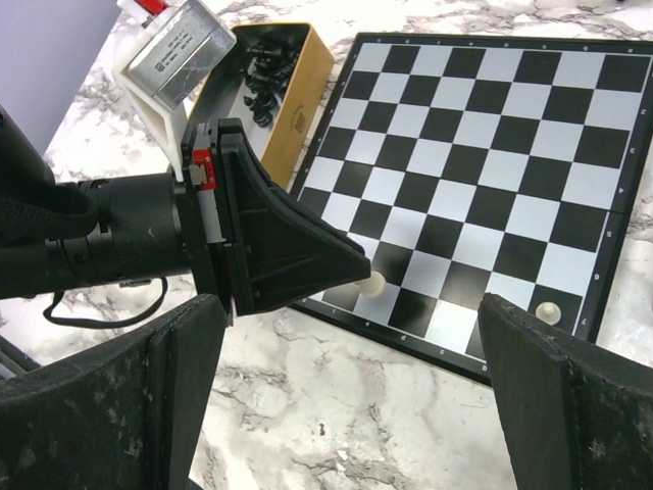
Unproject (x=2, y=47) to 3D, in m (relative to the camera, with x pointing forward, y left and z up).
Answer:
(0.666, 0.457, 0.280)

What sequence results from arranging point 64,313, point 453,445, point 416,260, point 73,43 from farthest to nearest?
1. point 73,43
2. point 64,313
3. point 416,260
4. point 453,445

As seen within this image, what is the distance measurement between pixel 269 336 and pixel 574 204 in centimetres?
27.6

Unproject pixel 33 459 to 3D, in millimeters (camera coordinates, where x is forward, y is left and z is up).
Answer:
(69, 44, -32)

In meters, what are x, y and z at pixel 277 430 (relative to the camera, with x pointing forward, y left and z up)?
(0.376, 0.041, -0.156)

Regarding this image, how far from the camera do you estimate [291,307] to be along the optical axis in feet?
1.29

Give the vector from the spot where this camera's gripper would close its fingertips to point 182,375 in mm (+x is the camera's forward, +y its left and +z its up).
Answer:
(-28, 46, -15)

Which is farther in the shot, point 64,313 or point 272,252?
point 64,313

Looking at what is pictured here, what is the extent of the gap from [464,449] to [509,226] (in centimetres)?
16.4

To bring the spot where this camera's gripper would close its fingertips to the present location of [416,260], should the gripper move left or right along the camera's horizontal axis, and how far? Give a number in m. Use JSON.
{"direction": "right", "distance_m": 0.064}

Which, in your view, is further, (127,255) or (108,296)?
(108,296)

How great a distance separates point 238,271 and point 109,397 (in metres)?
0.15

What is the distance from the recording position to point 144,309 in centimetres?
49.1

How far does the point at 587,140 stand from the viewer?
31.2 centimetres

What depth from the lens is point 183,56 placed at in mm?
186

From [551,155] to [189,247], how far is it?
266mm

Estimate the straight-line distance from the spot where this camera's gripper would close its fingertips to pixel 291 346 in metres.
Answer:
0.26

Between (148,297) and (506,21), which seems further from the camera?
(148,297)

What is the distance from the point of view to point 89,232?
8.61 inches

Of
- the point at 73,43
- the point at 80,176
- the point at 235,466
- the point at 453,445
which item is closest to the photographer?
the point at 453,445

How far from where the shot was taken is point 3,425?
0.06 meters

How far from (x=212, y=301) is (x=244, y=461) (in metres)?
0.29

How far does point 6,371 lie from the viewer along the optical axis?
0.56 metres

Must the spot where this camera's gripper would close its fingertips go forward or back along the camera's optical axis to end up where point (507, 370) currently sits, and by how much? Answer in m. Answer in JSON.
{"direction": "back", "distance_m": 0.033}

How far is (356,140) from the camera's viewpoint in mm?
411

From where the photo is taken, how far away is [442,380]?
325 millimetres

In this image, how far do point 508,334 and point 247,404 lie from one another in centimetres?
32.6
